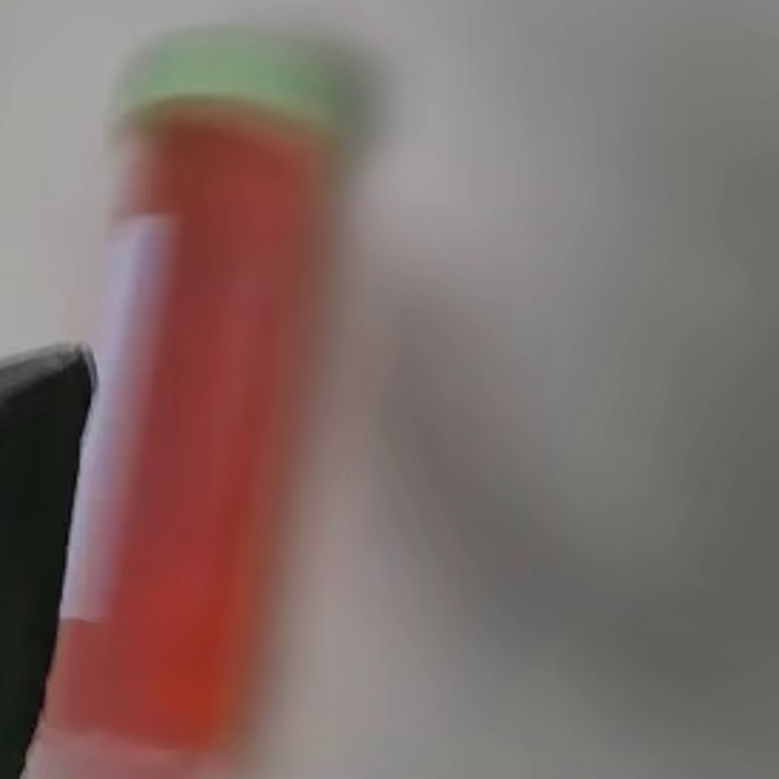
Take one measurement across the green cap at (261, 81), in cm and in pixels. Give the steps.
Physical size ~ 3.7 cm
Opposite edges: (127, 73), (357, 87)
Size in pixels = sqrt((357 - 127)**2 + (87 - 73)**2) = 230 px
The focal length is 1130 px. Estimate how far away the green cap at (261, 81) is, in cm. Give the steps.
Depth = focal length * physical size / size in pixels = 1130 * 3.7 / 230 = 18.2 cm
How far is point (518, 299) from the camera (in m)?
0.169
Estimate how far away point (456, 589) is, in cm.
15.9
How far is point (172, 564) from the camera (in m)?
0.150
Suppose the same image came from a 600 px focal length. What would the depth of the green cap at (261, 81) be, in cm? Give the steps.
Depth = focal length * physical size / size in pixels = 600 * 3.7 / 230 = 9.7 cm
